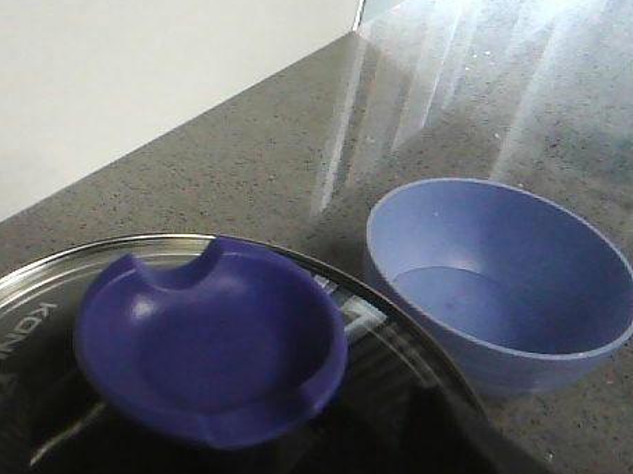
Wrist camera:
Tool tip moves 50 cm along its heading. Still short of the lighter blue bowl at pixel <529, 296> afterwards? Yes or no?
no

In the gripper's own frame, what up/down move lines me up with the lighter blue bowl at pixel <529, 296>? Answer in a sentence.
For the arm to point straight at the lighter blue bowl at pixel <529, 296>, its up/down shift in the gripper frame is 12.0 cm down.

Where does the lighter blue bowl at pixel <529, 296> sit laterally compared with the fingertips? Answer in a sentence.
To be in line with the lighter blue bowl at pixel <529, 296>, the fingertips should slide 20.0 cm to the right.

